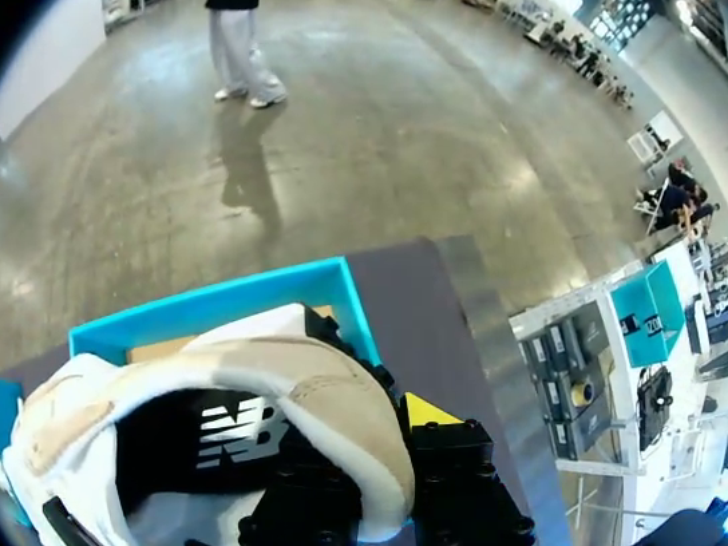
Seen from the camera, which is farther off, pixel (167,213) or pixel (331,154)? Answer: Probably pixel (331,154).
I'd like to know how much farther pixel (569,135) is than pixel (602,457) from where the camera is. A rough figure will do. Answer: The gap is 6 feet.
Can you estimate how far pixel (214,296) is from pixel (600,240)? A rough figure will do. Answer: I'd say 10 feet.
camera to pixel (214,296) distance pls
A rough figure will do. Answer: Pixel (214,296) sits about 1 foot away.
Is pixel (470,70) farther from the camera than pixel (600,240)? Answer yes or no. Answer: yes
I need the actual distance from pixel (602,457) to pixel (331,154), not the on-screen one. A rough figure will do. Answer: ~7 feet
Between pixel (167,213) and pixel (569,135), how far is it? A rough figure will do. Answer: About 14 feet.
